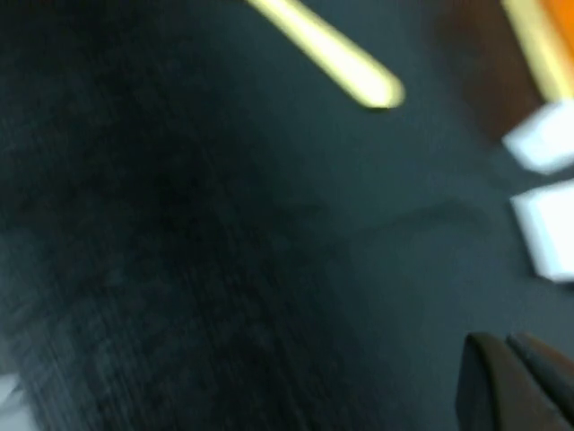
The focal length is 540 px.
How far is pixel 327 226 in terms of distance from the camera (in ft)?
1.10

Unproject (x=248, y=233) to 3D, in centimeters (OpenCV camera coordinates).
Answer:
(-2.2, 0.4, 32.1)

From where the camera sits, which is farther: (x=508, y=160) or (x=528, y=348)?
(x=508, y=160)

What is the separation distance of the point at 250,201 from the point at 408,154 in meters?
0.11

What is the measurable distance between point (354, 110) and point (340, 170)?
4.1 centimetres

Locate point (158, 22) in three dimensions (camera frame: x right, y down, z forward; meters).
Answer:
(-0.078, -0.125, 0.335)

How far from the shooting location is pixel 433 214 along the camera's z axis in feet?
1.16

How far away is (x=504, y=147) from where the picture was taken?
37.2cm

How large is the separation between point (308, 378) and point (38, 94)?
0.22m

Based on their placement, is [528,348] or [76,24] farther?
[76,24]

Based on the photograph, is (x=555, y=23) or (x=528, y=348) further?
(x=555, y=23)

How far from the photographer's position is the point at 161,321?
298 millimetres

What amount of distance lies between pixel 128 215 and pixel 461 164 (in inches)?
8.48

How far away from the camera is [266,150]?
0.33 metres

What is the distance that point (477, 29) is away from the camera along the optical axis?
384mm

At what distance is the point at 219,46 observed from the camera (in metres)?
0.34

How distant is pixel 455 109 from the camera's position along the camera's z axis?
1.210 feet

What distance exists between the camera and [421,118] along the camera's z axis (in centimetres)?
36.2

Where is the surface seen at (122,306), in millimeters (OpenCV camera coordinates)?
(-88, 43, 295)

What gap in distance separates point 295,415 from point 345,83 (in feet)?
0.68

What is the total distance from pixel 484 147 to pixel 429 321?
12.4 centimetres
